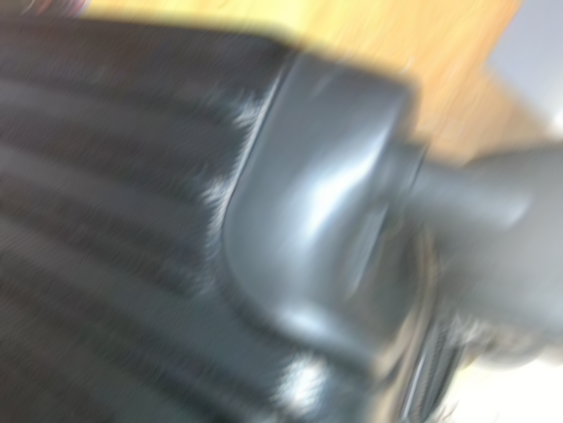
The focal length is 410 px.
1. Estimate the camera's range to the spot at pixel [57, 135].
104 mm
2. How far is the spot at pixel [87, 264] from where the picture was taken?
89 mm
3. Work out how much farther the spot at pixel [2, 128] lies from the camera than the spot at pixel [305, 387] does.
33 mm
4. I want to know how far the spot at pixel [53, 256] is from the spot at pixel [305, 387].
67 mm
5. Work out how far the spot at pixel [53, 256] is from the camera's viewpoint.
92 mm
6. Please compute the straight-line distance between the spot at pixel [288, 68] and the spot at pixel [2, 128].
86 mm
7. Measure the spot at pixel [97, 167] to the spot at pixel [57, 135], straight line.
18 mm
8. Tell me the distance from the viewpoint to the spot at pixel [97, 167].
98 mm
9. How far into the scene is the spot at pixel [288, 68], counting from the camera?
94 mm
